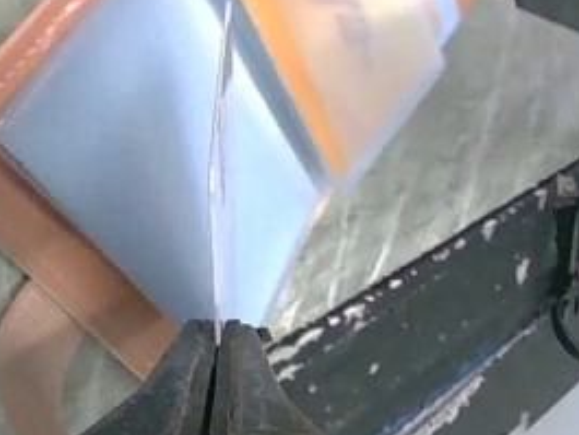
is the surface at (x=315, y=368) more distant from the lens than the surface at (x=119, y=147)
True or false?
true

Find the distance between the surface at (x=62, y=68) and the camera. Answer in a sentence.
In camera coordinates, the surface at (x=62, y=68) has a depth of 167 millimeters.

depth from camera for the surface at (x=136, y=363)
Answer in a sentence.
The picture puts the surface at (x=136, y=363) at a depth of 209 millimeters.

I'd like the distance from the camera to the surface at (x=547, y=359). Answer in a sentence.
From the look of it, the surface at (x=547, y=359) is 399 millimeters from the camera.

